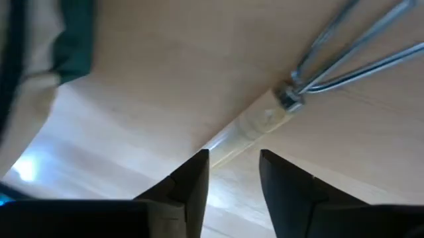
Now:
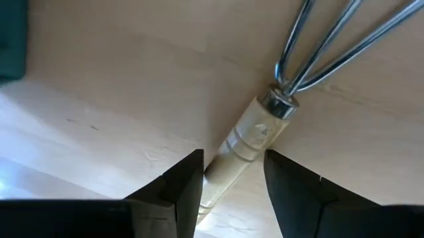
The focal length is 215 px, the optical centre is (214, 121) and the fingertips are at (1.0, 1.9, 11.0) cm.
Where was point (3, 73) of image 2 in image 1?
[74, 68]
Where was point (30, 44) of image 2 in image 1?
[96, 48]
